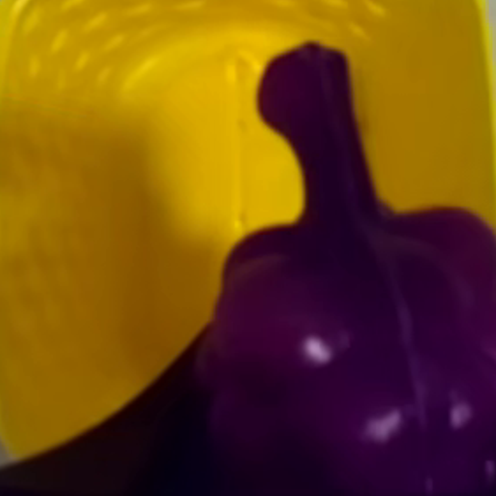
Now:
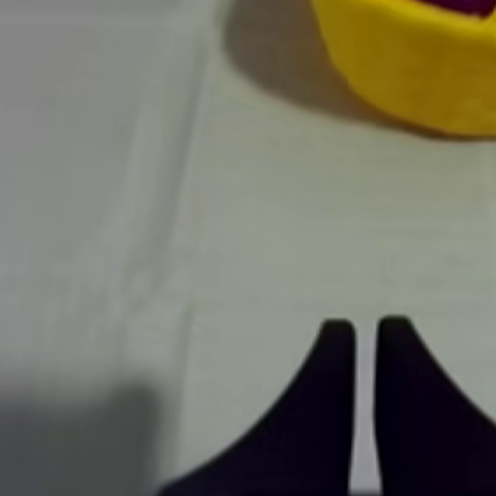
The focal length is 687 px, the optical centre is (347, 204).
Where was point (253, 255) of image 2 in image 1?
out of view
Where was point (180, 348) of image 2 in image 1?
out of view
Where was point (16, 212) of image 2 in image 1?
out of view
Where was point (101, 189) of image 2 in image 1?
out of view
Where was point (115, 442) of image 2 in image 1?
out of view
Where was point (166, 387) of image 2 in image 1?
out of view
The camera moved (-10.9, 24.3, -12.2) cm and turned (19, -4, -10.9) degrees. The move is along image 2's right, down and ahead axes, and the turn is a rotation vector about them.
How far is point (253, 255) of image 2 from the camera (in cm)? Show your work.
In image 1: out of view, so can't triangulate
Estimated depth ≈ 35.6 cm
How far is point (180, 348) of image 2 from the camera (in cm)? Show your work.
In image 1: out of view, so can't triangulate
Estimated depth ≈ 33.0 cm
